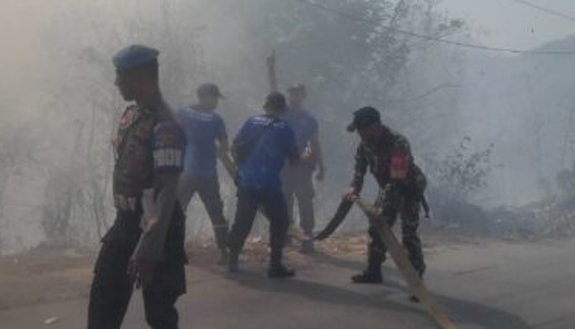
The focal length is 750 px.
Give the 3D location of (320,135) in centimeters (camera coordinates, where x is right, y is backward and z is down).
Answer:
(73, -1629, -64)

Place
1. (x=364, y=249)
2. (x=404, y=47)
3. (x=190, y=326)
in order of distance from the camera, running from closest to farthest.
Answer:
(x=190, y=326)
(x=364, y=249)
(x=404, y=47)

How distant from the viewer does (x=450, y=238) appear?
1019 cm

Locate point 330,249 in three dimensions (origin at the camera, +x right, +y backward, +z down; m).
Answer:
(0.50, -8.73, 0.99)

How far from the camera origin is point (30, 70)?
1485 centimetres

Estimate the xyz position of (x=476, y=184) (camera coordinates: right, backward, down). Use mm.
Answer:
(3566, -14075, 378)

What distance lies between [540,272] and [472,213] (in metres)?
4.33

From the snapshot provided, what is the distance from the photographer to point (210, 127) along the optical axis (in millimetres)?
7278

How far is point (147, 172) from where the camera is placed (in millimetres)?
3695

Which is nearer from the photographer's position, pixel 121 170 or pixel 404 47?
pixel 121 170

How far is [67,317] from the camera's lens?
5.46 metres

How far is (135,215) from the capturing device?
12.3 ft

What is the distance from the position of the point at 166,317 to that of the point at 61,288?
9.75 feet

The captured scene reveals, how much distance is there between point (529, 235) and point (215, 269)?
5.74 meters

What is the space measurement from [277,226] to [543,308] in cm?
238

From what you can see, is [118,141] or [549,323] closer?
[118,141]

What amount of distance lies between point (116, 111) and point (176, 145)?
1115 centimetres

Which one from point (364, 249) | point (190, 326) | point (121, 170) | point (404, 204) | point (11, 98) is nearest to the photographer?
point (121, 170)

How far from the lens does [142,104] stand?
3713 mm

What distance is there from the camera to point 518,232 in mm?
11395

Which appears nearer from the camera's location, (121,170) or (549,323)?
(121,170)

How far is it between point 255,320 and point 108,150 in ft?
32.6

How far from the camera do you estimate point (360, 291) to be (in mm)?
6441
